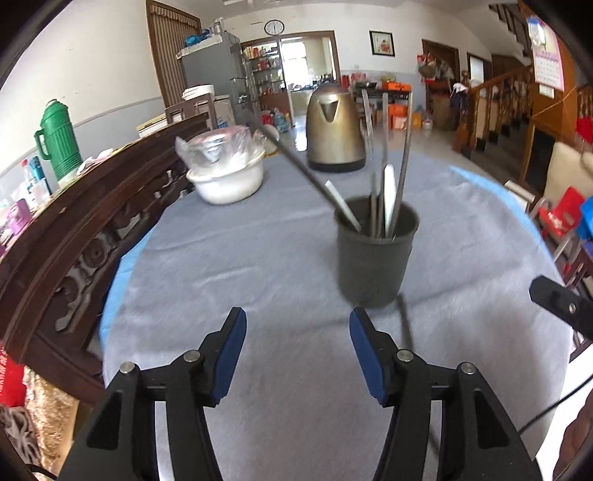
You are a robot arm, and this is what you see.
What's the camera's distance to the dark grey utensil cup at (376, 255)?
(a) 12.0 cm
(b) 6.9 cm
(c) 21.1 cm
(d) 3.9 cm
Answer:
c
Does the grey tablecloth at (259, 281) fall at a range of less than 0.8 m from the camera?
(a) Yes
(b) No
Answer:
a
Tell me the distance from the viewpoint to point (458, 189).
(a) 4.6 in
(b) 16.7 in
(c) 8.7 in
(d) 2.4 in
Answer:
b
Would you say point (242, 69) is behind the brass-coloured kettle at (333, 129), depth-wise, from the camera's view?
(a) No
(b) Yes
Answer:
b
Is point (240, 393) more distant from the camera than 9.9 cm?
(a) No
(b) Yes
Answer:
b
